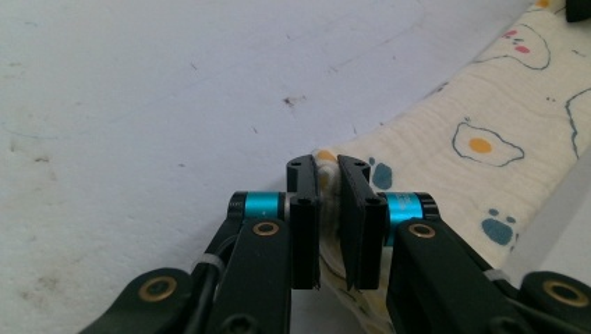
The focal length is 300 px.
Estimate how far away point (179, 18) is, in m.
0.193
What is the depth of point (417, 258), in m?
0.062
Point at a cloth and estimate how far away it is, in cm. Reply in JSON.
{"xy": [482, 148], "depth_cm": 16.5}
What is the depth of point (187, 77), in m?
0.166
